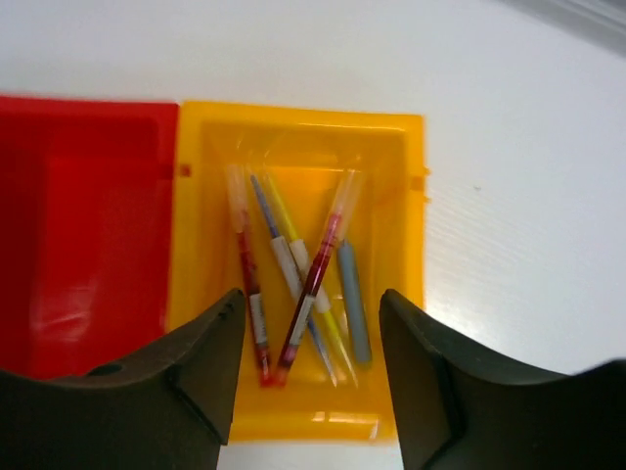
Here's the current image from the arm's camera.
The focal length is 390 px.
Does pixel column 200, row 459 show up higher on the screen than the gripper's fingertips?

No.

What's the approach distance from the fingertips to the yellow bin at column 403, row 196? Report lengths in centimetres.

6.3 cm in the pointing direction.

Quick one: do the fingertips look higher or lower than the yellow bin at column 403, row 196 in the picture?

In the picture, the fingertips appear lower than the yellow bin at column 403, row 196.

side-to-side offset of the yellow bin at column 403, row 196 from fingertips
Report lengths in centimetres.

Just about 4.6 cm to the right.

